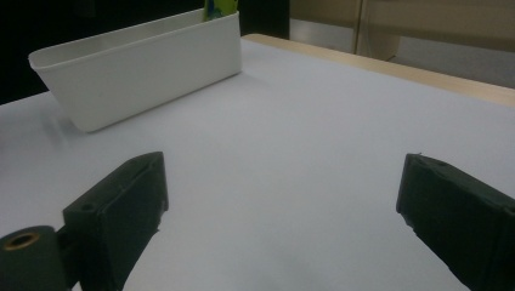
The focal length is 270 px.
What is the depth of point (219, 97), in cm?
39.2
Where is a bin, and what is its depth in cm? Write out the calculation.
Pixel: (140, 67)
Edges: (52, 94), (240, 39)
Span in the image = sqrt((240 - 52)^2 + (94 - 39)^2) = 196 px
Physical span: about 26.1 cm
Depth = focal length * physical span / span in the image = 270 * 26.1 / 196 = 36.0 cm
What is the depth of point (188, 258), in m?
0.197
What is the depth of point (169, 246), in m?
0.206
